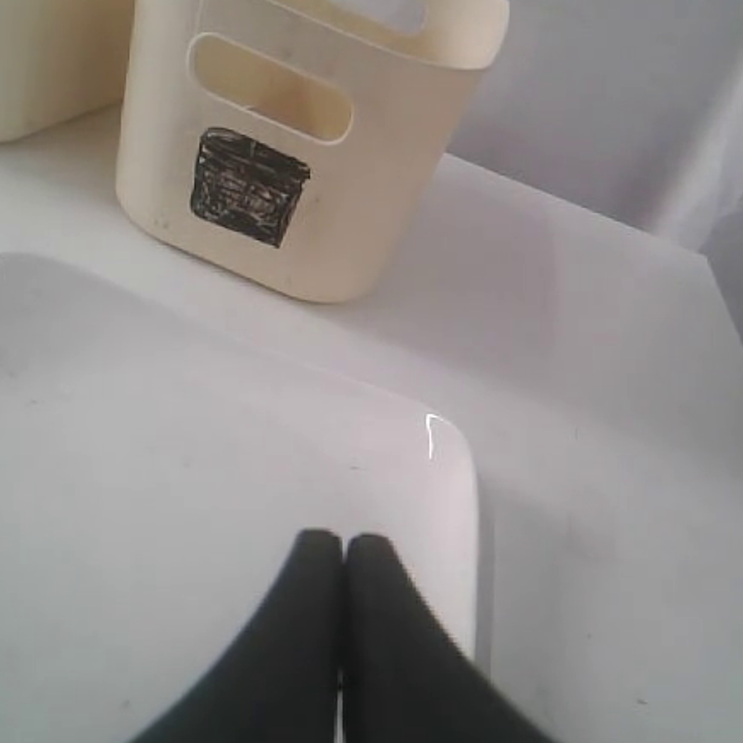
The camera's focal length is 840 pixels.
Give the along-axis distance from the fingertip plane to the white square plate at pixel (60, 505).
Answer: About 17.6 centimeters.
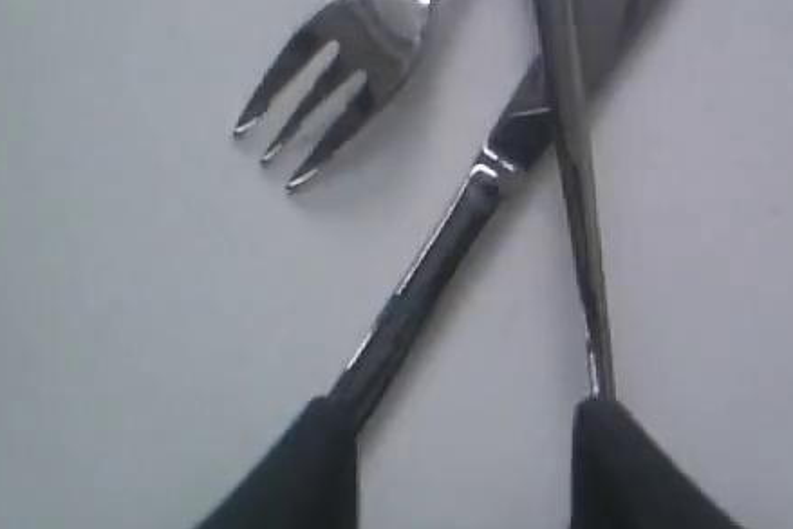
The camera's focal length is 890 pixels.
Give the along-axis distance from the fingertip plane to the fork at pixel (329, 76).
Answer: About 9.8 centimeters.
